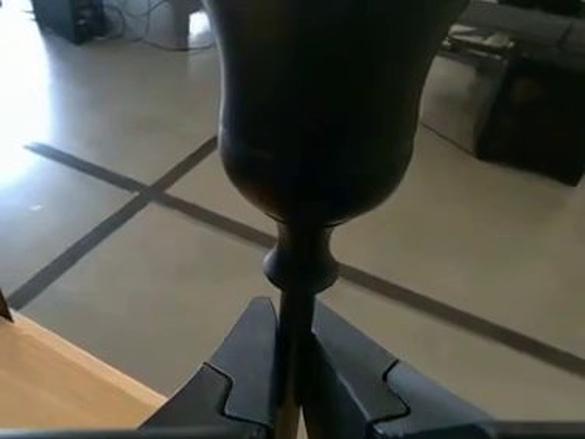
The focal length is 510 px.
1. Is a tall black candle stick holder in the frame?
Yes
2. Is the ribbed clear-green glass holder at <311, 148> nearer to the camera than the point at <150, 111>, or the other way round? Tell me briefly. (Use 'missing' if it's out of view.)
missing
3. The point at <112, 284> is how far from the camera? Tell me briefly.
Estimated at 1.6m.
4. Find the depth of the point at <28, 145>. Tell me briefly.
It's roughly 2.2m from the lens.
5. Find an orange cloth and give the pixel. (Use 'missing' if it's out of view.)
missing
